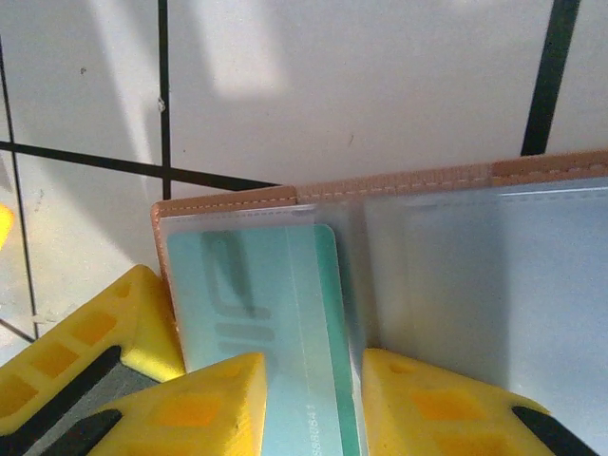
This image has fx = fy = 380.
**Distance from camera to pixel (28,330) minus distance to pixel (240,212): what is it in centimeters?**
9.6

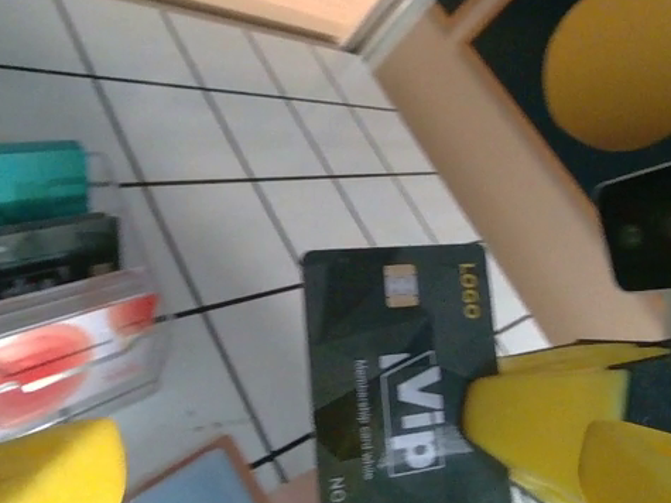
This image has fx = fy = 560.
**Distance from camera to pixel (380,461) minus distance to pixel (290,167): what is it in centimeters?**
-36.2

